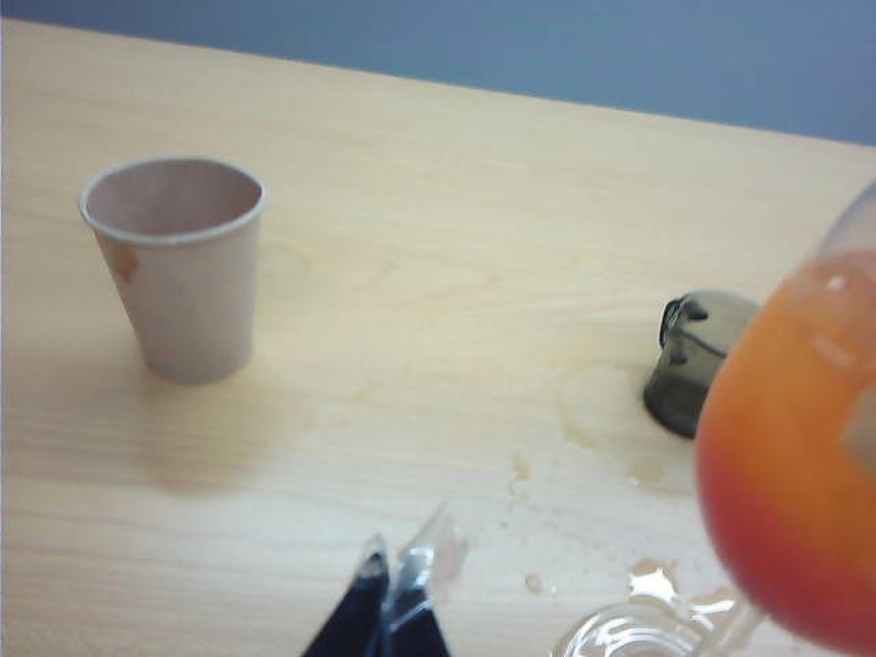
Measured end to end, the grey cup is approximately 10.6 cm.
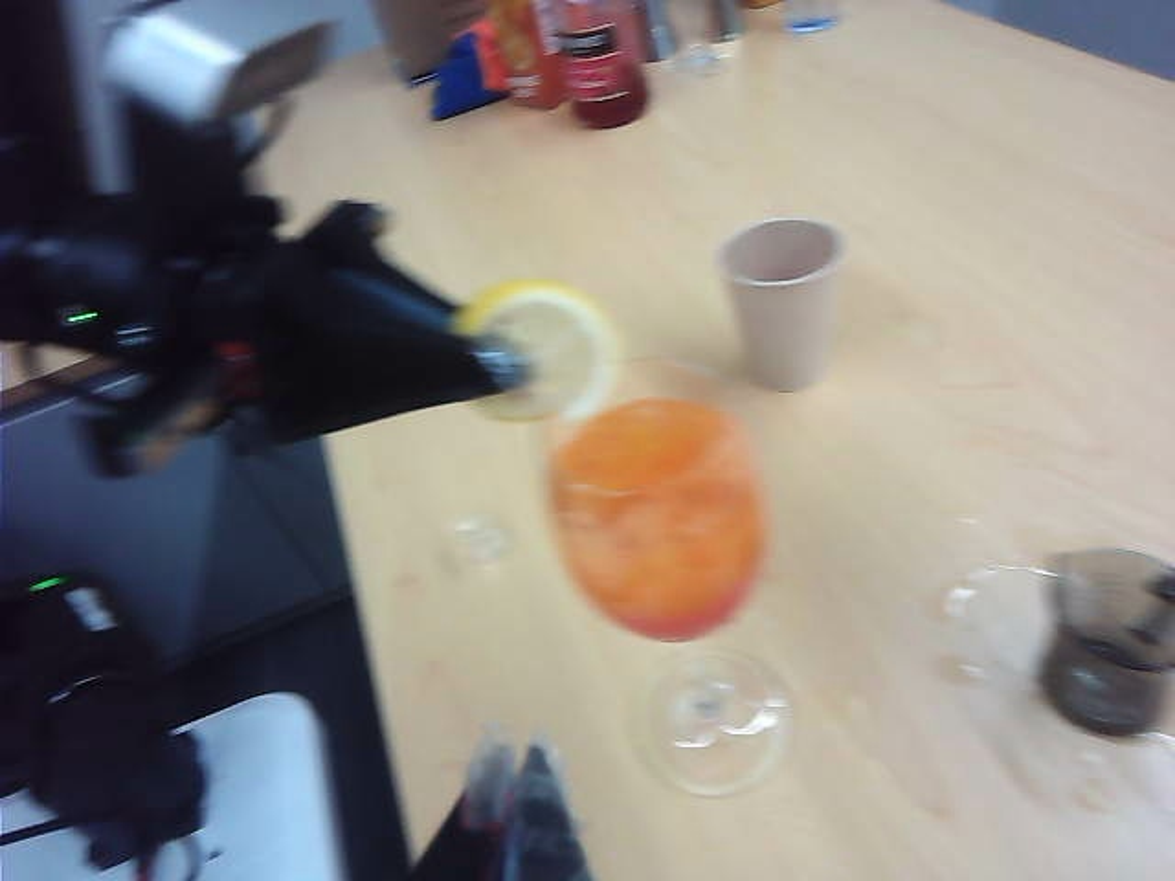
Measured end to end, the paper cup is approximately 10.9 cm.
